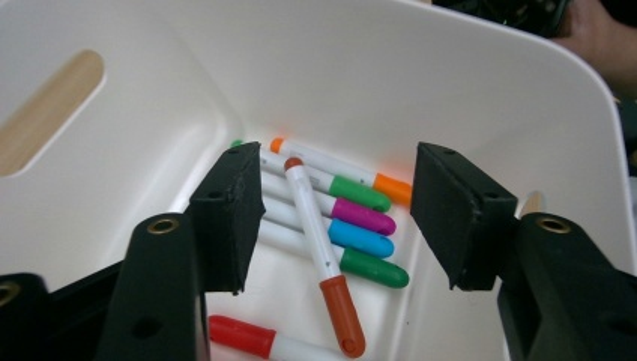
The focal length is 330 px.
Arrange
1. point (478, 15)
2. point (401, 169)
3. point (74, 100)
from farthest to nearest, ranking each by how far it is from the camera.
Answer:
point (478, 15)
point (401, 169)
point (74, 100)

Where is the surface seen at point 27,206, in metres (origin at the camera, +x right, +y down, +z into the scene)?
(-0.154, 0.014, 0.171)

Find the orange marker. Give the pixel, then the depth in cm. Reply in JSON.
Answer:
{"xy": [325, 256], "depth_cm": 22.6}

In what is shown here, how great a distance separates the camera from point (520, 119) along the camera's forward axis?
16.7 cm

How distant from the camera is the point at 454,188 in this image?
0.087 meters

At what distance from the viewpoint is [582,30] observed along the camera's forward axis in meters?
0.248

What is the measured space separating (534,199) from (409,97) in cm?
8.6

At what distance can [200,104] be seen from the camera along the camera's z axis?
0.260 metres

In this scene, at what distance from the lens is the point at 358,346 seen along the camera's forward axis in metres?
0.207

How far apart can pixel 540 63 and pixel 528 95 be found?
16mm

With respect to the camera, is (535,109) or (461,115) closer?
(535,109)

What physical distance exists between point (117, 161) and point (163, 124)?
0.044 m

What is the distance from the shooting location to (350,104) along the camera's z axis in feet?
0.707

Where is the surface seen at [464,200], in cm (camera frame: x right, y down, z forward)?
(3.7, 0.5, 8.2)

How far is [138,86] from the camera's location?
8.47 inches

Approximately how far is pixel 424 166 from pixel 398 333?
15.7 cm

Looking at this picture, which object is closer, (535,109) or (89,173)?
(535,109)

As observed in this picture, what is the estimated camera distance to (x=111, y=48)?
7.50 inches
